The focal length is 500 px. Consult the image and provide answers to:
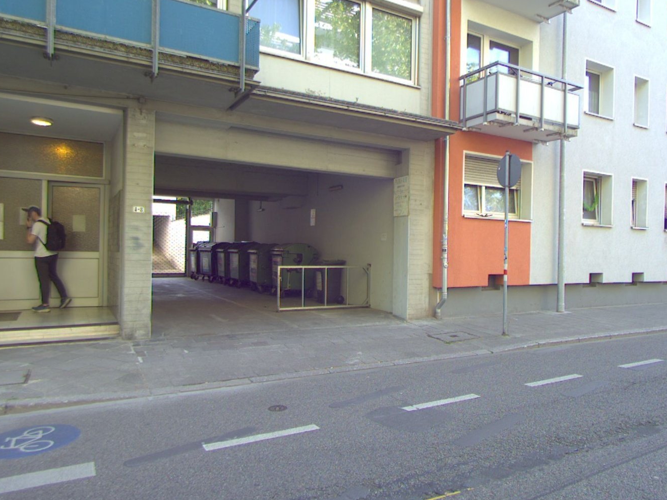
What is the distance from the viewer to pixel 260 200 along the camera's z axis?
1797 cm

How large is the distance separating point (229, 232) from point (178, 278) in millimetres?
2566

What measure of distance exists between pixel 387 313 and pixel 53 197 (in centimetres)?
673

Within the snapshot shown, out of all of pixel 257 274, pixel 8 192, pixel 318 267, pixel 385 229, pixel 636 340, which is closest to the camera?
pixel 636 340

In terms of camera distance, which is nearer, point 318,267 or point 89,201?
point 89,201

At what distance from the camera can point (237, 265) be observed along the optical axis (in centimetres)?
1617

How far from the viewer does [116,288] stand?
7.73 metres

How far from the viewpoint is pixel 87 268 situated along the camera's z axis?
962cm

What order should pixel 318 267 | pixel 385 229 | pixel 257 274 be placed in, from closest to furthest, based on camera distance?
pixel 385 229, pixel 318 267, pixel 257 274

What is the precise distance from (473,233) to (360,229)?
8.84 ft

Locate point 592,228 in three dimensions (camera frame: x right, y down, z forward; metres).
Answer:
(6.70, -0.55, 12.59)

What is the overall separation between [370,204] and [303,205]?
3790mm

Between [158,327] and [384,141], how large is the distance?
17.3 feet

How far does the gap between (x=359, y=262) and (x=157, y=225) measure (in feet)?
85.1

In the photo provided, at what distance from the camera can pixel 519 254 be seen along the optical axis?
11.4 meters

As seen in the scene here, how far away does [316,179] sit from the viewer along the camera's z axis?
14011 mm

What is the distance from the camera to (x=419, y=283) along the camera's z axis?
1016 cm

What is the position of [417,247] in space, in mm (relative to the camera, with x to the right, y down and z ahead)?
(1740, -57, 10152)

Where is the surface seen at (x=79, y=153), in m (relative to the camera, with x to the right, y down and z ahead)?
(-4.75, -1.74, 9.49)

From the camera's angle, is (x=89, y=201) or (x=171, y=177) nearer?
(x=89, y=201)

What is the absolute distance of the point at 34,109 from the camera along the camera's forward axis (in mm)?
7737

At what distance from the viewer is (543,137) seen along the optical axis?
11225mm

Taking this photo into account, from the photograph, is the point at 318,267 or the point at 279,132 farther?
the point at 318,267
